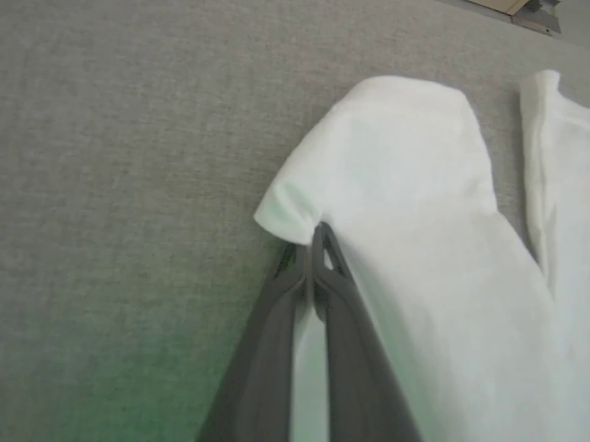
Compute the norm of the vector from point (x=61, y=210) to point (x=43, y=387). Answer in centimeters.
5.3 centimeters.
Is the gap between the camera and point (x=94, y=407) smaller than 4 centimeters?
No.
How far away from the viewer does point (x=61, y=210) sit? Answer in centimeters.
9.4 centimeters.
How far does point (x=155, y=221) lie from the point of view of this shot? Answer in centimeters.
9.9 centimeters.
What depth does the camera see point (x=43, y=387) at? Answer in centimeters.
8.9 centimeters.
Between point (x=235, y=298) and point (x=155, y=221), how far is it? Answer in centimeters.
3.6 centimeters.
